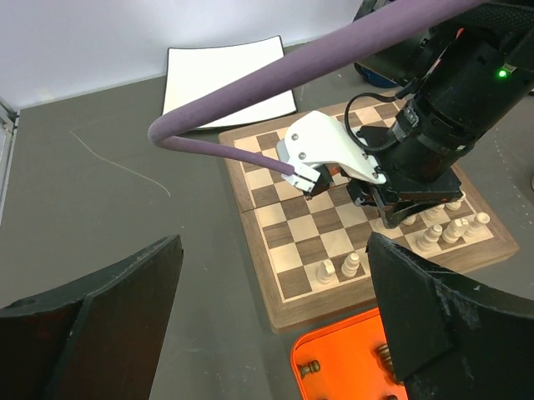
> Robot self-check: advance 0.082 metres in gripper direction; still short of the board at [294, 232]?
Yes
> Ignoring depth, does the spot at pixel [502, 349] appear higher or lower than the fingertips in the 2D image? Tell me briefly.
The spot at pixel [502, 349] is lower in the 2D image.
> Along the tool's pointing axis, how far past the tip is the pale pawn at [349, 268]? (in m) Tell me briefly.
0.080 metres from the fingertips.
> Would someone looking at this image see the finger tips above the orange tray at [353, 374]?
Yes.
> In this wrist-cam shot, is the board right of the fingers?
Yes
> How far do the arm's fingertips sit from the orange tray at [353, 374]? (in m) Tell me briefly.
0.241 metres in a straight line.
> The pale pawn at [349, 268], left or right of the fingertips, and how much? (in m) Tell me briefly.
0.078 metres to the right, approximately.
